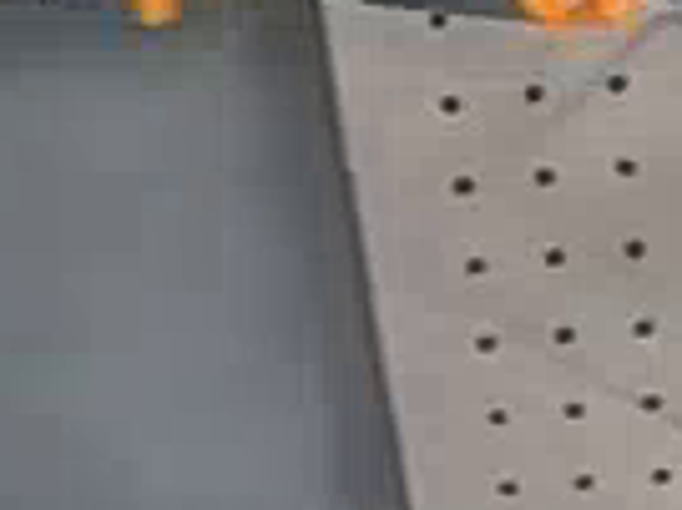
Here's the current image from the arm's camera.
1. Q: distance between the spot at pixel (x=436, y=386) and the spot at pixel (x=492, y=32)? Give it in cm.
13.0 centimetres
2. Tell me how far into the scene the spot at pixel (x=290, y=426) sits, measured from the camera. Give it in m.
0.457 metres
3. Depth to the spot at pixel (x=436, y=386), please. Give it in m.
0.408 metres
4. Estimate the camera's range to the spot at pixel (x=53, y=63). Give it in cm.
44.7 centimetres
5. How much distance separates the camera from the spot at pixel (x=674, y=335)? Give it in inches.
14.9 inches
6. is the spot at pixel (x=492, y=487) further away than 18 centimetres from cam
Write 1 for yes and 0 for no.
1
